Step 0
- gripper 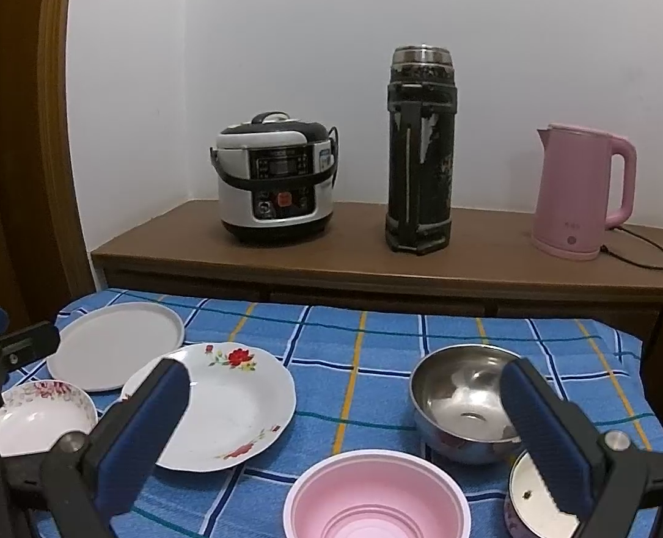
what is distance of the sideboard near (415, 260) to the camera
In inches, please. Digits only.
22.1
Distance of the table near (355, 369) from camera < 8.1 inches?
No.
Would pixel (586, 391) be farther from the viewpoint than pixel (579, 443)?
Yes.
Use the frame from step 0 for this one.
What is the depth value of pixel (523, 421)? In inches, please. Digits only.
3.5
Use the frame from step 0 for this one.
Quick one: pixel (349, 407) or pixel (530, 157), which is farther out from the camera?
pixel (530, 157)
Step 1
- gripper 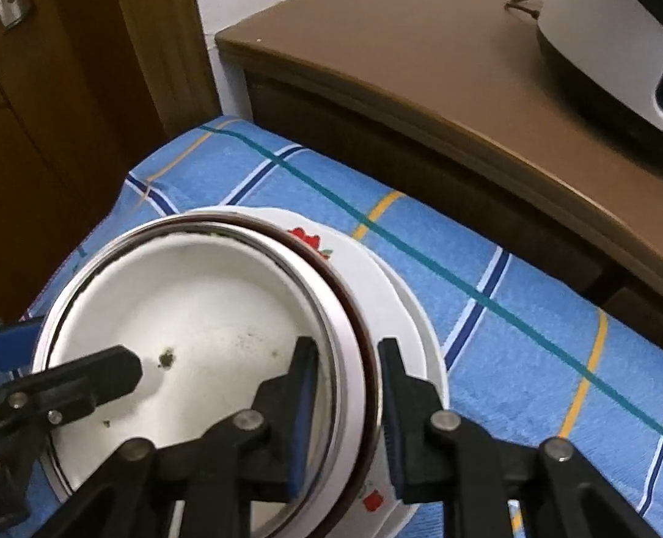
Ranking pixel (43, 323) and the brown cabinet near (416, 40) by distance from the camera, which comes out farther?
brown cabinet near (416, 40)
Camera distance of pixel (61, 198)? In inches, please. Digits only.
16.5
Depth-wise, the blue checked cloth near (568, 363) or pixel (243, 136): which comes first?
blue checked cloth near (568, 363)
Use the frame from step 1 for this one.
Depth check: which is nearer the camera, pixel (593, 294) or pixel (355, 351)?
pixel (355, 351)
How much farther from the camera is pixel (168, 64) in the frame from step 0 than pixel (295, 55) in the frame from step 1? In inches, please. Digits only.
20.0
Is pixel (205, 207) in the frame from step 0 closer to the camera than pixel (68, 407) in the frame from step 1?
No.
